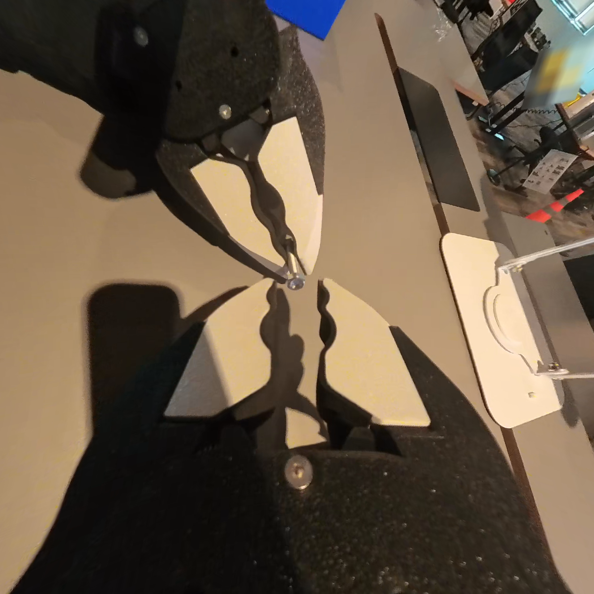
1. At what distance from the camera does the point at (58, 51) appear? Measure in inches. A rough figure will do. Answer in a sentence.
In camera coordinates, the point at (58, 51) has a depth of 5 in.
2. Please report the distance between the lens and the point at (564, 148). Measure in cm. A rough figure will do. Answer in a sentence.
The estimated depth of the point at (564, 148) from the camera is 295 cm.
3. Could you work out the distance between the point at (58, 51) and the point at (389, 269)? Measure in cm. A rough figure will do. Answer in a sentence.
The distance separating the point at (58, 51) and the point at (389, 269) is roughly 28 cm.
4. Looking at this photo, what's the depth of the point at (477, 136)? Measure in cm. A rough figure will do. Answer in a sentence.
The point at (477, 136) sits 352 cm from the camera.
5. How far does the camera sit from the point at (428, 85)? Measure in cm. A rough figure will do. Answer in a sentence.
The distance from the camera to the point at (428, 85) is 43 cm.
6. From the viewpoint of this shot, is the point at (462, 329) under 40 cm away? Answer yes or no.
yes
